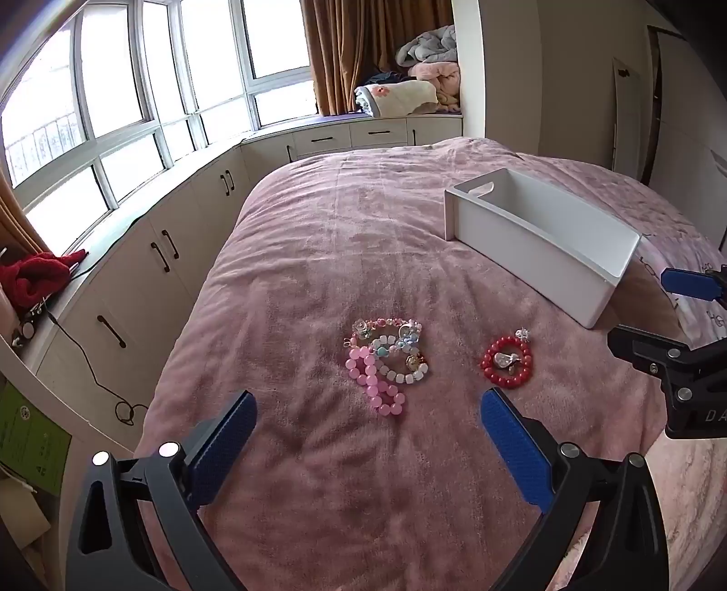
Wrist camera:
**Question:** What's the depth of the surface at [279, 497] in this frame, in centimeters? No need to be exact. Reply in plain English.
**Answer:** The z-distance from the camera to the surface at [279, 497] is 21 centimeters.

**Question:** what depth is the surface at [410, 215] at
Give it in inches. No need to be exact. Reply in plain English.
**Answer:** In camera coordinates, the surface at [410, 215] has a depth of 20 inches.

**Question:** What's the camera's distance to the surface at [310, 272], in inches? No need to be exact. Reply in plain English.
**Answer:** The surface at [310, 272] lies at roughly 16 inches from the camera.

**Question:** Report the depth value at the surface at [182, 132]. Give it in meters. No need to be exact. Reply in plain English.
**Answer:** From the lens, the surface at [182, 132] is about 1.57 meters away.

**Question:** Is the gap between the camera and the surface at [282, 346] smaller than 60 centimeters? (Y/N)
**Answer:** Y

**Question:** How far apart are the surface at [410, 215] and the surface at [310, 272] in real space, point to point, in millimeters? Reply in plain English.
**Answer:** The segment joining the surface at [410, 215] and the surface at [310, 272] has a length of 228 millimeters.

